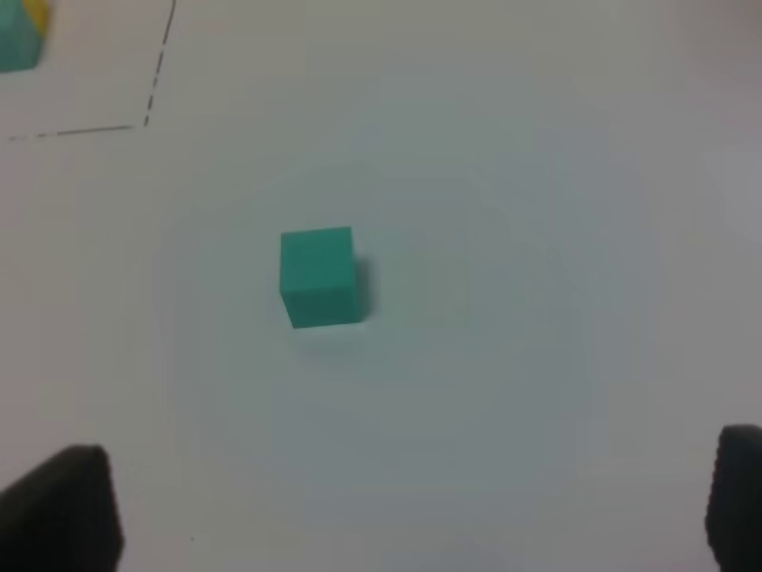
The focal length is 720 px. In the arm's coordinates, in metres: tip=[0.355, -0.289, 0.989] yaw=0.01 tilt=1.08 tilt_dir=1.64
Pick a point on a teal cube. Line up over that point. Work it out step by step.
Teal cube: at (318, 274)
Going straight down, the gripper lands: below the image
Gap right in the image ≈ -0.050 m
Gap up in the image ≈ 0.199 m
Image right, in the arm's axes = (cos(yaw), sin(yaw)) = (cos(0.01), sin(0.01)) = (1.000, 0.010)
Image up, in the arm's axes = (-sin(yaw), cos(yaw)) = (-0.010, 1.000)
Move = gap right × image right + gap up × image up = -0.050 × (1.000, 0.010) + 0.199 × (-0.010, 1.000) = (-0.052, 0.199) m
Target = tip + move = (0.355, -0.289) + (-0.052, 0.199) = (0.303, -0.090) m
Length of the move = √((-0.052)² + 0.199²) = 0.206 m
Already lined up (within 0.02 m)? 0.206 ≥ 0.02, so no
